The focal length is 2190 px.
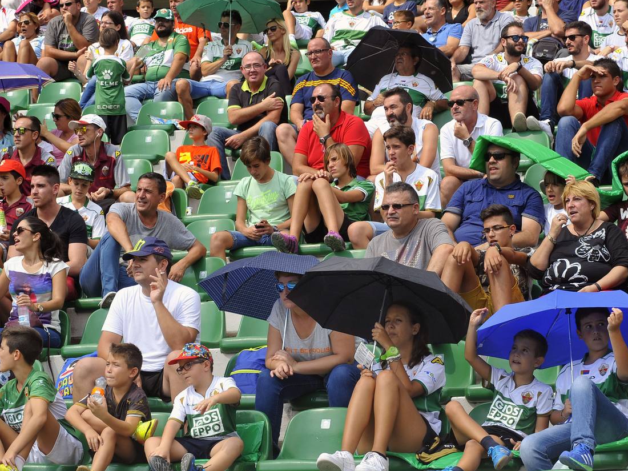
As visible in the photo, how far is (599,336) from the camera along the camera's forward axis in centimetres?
996

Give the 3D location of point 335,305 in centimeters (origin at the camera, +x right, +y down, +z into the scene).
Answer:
(10, 34, 1053)

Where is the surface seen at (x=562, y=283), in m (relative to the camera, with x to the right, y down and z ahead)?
(1.29, 0.25, 11.39)

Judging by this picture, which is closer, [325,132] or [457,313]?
[457,313]

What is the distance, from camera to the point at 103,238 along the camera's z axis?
13.3 m

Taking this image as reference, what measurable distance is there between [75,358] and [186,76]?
7982 millimetres

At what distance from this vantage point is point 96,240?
14.3 metres

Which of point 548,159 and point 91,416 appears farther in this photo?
point 548,159

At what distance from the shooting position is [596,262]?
1136 centimetres

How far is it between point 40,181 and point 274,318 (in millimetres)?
3382

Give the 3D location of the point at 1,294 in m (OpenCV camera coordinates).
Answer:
(-1.85, 0.35, 12.92)

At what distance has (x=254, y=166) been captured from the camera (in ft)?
45.6

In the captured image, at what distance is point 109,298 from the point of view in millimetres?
12784

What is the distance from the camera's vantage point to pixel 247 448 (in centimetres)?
1034

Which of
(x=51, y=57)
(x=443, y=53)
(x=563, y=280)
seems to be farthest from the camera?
(x=51, y=57)

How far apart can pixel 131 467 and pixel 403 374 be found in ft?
4.56

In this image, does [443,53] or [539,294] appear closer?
[539,294]

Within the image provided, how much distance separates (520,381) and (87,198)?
18.0 ft

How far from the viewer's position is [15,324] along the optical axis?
40.3ft

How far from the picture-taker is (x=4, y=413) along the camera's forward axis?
11.0 meters

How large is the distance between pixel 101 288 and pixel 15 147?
3.30 meters

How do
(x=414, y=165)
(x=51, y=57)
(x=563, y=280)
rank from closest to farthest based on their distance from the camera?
(x=563, y=280) → (x=414, y=165) → (x=51, y=57)

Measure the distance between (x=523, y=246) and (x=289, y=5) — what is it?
10625mm
